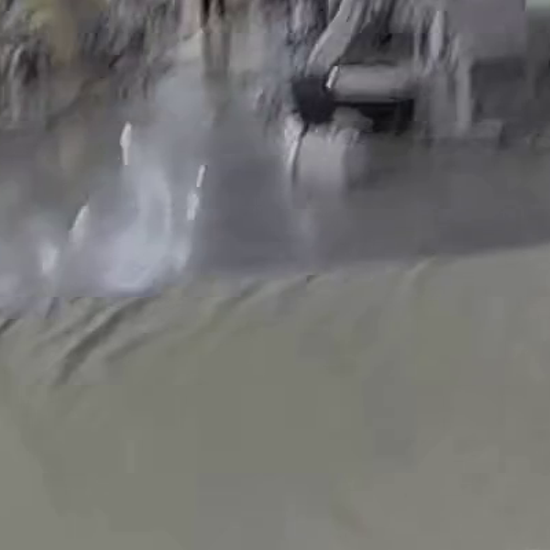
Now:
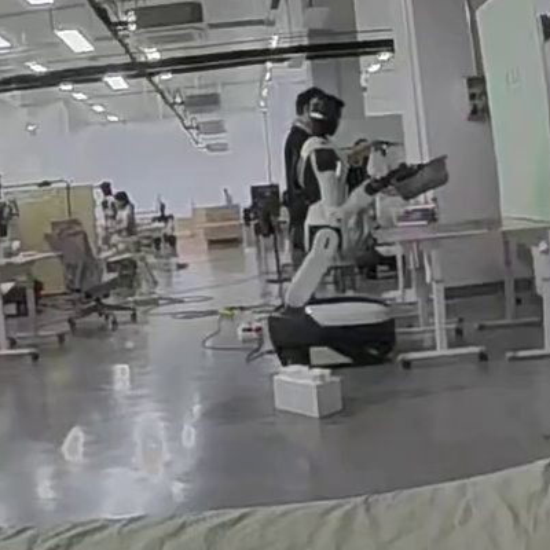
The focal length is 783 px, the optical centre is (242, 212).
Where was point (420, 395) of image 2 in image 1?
[442, 168]
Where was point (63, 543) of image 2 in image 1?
[127, 308]
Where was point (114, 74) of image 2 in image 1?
out of view
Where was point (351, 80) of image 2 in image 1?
out of view
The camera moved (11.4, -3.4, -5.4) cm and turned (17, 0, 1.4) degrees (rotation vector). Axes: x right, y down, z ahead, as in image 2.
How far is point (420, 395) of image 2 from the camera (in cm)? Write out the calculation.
In image 1: (442, 168)
Lens distortion: too large to triangulate
Depth by eye ≈ 357.6 cm
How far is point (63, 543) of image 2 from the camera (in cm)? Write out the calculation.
In image 1: (127, 308)
Lens distortion: too large to triangulate
Depth by eye ≈ 112.9 cm
